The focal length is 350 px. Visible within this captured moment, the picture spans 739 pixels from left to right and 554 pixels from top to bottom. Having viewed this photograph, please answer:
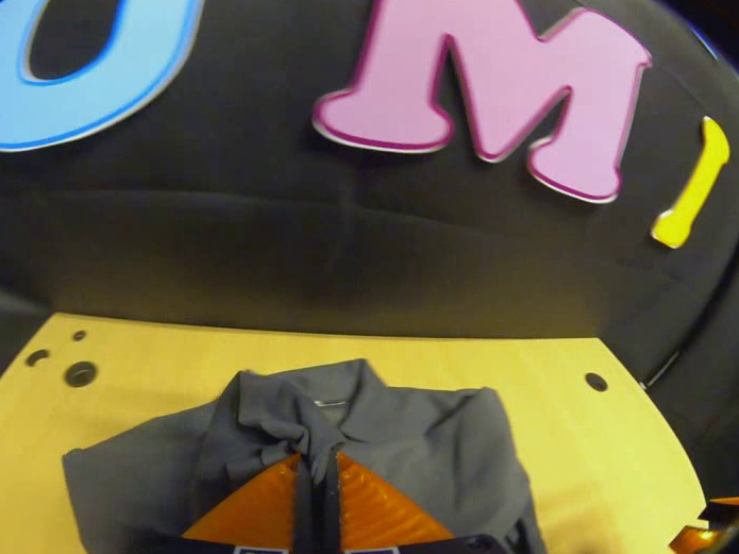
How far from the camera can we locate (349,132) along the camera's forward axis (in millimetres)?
256

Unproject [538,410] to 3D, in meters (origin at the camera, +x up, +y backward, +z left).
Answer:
(-0.210, -0.418, -0.255)

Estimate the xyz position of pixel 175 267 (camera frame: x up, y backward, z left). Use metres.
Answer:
(0.017, -0.345, 0.220)

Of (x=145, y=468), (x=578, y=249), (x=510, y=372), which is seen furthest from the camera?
(x=510, y=372)

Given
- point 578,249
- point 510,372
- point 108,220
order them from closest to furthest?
point 108,220 → point 578,249 → point 510,372

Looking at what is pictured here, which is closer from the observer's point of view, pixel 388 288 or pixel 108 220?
pixel 108 220

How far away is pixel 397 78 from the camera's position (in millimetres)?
223

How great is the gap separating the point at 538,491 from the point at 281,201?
18.30 inches

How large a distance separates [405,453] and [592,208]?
386mm

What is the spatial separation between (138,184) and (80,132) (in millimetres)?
90

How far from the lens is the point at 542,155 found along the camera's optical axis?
0.28 metres

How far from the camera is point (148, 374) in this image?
14.11 inches

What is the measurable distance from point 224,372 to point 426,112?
40.5 cm

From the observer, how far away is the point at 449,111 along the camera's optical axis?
24.8cm

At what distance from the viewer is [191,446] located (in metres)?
0.26

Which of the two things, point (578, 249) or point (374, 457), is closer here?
point (374, 457)

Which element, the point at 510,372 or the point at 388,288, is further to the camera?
the point at 510,372

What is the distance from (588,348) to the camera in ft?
1.94

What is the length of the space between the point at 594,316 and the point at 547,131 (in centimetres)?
44.5

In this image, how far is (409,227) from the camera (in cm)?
34.6

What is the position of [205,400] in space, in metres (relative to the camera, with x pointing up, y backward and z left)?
(-0.166, -0.347, 0.194)

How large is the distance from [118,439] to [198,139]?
342mm

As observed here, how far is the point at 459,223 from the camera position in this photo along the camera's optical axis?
351 millimetres
